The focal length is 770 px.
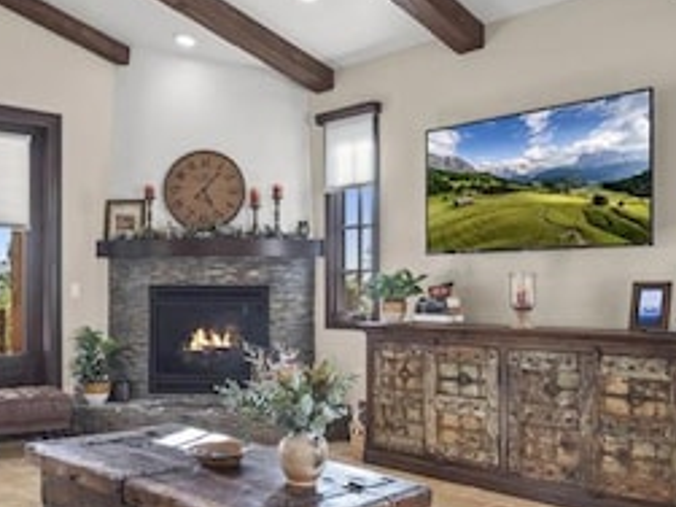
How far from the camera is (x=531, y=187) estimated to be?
16.4 ft

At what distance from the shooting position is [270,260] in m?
6.15

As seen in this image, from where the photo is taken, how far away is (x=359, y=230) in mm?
6210

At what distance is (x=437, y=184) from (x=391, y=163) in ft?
1.88

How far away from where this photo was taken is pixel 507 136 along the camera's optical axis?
16.9 feet

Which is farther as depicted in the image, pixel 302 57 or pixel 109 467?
pixel 302 57

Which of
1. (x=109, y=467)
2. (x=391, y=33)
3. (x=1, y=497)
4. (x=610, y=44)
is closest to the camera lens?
(x=109, y=467)

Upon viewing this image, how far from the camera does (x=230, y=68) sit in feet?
21.0

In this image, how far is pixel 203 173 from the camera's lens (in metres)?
6.30

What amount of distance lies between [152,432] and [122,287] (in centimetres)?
276

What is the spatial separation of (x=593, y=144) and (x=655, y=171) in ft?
1.22

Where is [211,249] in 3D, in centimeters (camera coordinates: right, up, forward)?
(-98, 2, 581)

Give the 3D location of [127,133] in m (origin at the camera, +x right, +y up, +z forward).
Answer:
(-1.70, 0.95, 6.09)

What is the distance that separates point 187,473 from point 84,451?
541 mm

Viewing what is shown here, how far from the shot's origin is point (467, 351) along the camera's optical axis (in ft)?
15.6

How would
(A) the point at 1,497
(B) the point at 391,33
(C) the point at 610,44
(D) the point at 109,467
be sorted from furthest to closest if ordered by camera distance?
(B) the point at 391,33, (C) the point at 610,44, (A) the point at 1,497, (D) the point at 109,467

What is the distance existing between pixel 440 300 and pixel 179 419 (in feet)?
6.71

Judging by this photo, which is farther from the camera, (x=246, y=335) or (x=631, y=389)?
(x=246, y=335)

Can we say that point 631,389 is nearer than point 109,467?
No

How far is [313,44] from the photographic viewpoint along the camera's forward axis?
6.04 m

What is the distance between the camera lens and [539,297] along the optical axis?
508cm

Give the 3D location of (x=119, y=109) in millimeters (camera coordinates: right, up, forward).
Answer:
(-1758, 1135, 6071)

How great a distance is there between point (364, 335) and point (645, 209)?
6.75ft
